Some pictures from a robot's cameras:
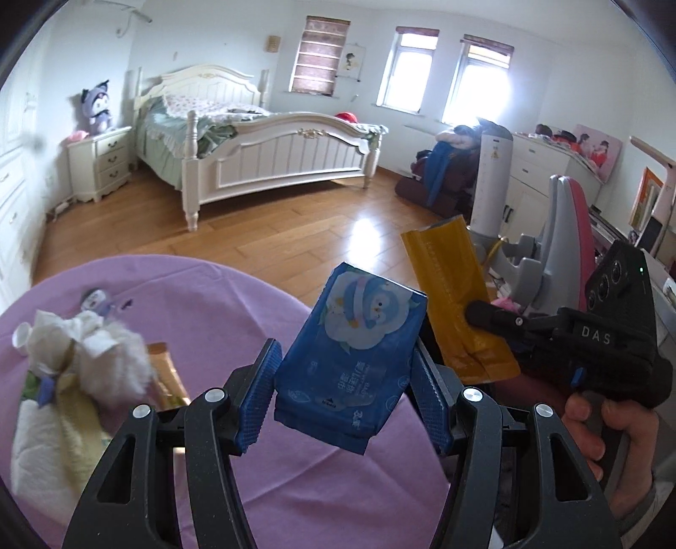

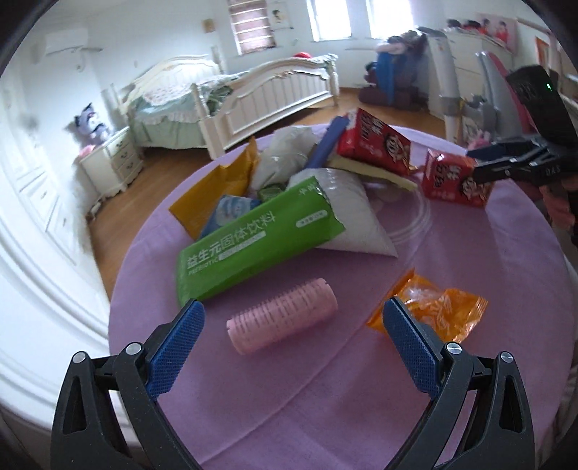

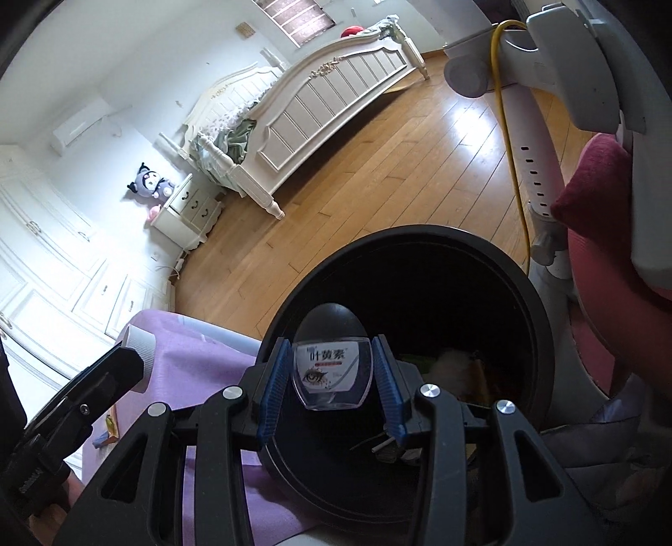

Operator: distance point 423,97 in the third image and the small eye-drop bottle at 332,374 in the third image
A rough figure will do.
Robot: 210 cm
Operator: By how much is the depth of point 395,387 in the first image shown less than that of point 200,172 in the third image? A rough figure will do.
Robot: 262 cm
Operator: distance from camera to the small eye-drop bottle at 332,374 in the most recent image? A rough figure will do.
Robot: 12 cm
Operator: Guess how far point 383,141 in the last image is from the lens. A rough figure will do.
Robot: 139 cm
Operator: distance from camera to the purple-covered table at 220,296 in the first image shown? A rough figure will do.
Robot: 25 cm
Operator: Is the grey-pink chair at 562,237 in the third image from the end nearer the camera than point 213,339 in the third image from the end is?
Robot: nope
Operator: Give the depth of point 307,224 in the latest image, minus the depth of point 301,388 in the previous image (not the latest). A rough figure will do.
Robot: 121 cm
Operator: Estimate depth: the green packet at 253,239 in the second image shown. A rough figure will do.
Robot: 18 cm
